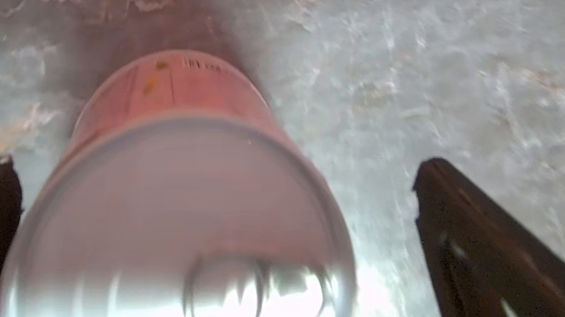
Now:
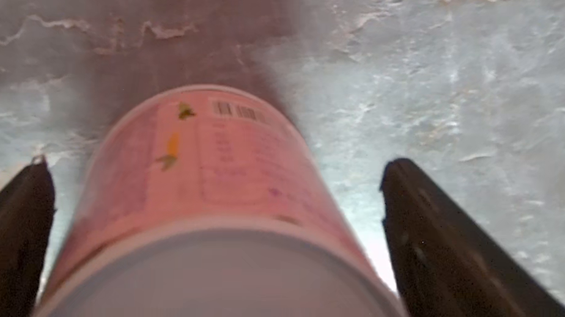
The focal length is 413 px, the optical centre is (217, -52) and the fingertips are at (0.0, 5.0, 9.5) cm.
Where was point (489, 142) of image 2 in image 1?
[423, 100]
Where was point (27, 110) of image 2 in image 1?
[25, 73]
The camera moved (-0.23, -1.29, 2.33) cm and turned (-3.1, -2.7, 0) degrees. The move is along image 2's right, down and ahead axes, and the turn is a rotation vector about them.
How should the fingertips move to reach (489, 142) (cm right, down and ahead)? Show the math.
Match in image 1: (423, 100)
Lens distortion: small
Corrected for the turn = (423, 100) rotated by (3.1, 2.7, 0) degrees = (444, 79)
Parallax in y = 79 - 142 = -63 px
Pixels from centre = 79 - (-52) = 131 px
Depth = (focal length · move down - pixels from centre · move ahead) / parallax = (413 · (-1.29) - 131 · 2.33) / (-63) = (-532.77 - 305.23) / (-63) = -838 / (-63) = 13.3 cm
Right of the camera ≈ 8.8 cm
Down from the camera ≈ 5.9 cm
Offset = (right, down, depth) - fingertips = (8.8, 5.9, 13.3) - (0.0, 5.0, 9.5) = (8.8, 0.9, 3.8) cm
Between the fingers? no
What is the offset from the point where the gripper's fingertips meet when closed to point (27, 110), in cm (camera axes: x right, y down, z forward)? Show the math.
Match in image 1: (25, 73)
Lens distortion: small
Corrected for the turn = (25, 73) rotated by (3.1, 2.7, 0) degrees = (51, 47)
Parallax in y = 47 - 110 = -63 px
Pixels from centre = 47 - (-52) = 99 px
Depth = (focal length · move down - pixels from centre · move ahead) / parallax = (413 · (-1.29) - 99 · 2.33) / (-63) = (-532.77 - 230.67) / (-63) = -763.44 / (-63) = 12.1 cm
Right of the camera ≈ -5.6 cm
Down from the camera ≈ 4.5 cm
Offset = (right, down, depth) - fingertips = (-5.6, 4.5, 12.1) - (0.0, 5.0, 9.5) = (-5.6, -0.5, 2.6) cm
Between the fingers? no
